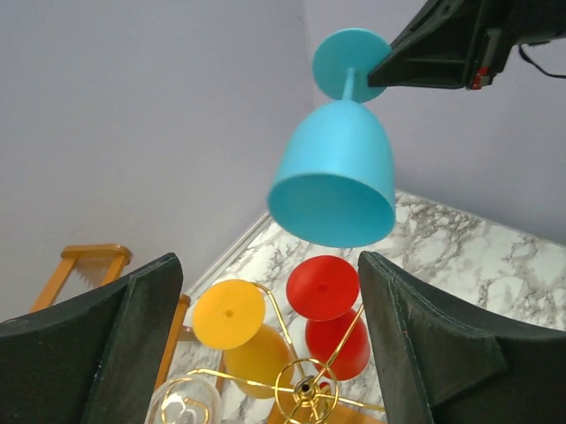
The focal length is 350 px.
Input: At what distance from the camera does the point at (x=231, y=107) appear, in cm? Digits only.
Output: 71.0
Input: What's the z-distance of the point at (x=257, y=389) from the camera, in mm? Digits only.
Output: 420
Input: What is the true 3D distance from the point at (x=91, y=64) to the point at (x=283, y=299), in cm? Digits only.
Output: 53.8
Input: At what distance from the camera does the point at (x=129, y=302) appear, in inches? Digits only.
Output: 3.9
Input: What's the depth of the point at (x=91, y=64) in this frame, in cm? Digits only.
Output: 48.1
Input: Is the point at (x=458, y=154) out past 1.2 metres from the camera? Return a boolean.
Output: False
